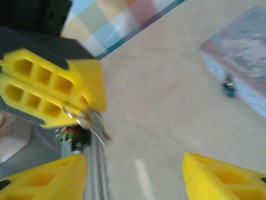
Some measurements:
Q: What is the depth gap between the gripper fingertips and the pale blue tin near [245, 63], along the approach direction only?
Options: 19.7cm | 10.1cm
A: 19.7cm
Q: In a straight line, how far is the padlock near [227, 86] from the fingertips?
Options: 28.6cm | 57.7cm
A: 28.6cm
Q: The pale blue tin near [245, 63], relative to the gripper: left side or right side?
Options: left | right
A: right
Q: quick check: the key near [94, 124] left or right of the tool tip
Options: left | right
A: left
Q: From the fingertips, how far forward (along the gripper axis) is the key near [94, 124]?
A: 1.9cm
